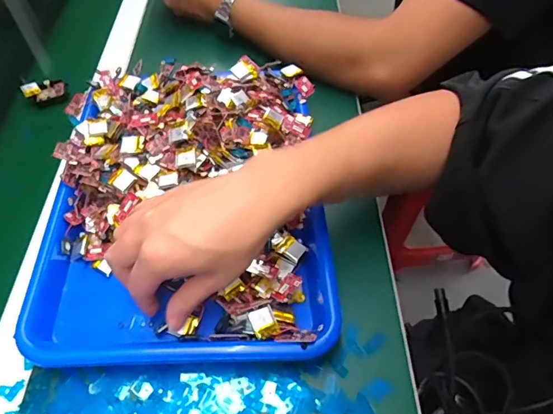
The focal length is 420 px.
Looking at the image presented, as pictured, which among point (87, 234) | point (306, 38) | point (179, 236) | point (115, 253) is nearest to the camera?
point (179, 236)

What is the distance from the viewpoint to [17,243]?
1.291 ft

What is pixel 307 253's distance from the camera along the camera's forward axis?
0.372 meters

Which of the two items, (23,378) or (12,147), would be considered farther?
(12,147)

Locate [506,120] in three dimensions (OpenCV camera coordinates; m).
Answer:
(0.157, -0.059, 0.302)

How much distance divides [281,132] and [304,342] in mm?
206

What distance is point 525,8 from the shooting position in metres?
0.510

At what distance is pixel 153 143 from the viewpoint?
15.44 inches

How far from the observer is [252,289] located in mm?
351

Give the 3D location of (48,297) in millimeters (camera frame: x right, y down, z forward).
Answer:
(-192, 76, 339)

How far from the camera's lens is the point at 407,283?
1146mm

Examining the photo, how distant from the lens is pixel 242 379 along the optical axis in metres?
0.324

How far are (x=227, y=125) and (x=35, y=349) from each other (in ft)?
0.808

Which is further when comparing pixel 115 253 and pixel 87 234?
pixel 87 234

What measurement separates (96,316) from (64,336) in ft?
0.092

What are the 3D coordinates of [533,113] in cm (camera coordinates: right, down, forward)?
(16.8, -6.2, 29.2)

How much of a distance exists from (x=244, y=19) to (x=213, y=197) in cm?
34.7

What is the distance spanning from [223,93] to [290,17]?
0.156 metres

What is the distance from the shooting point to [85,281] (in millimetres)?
356

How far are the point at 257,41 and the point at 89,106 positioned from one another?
235 mm

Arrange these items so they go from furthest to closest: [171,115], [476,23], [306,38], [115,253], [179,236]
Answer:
[306,38], [476,23], [171,115], [115,253], [179,236]

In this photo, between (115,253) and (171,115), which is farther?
(171,115)

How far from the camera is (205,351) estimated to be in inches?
12.06
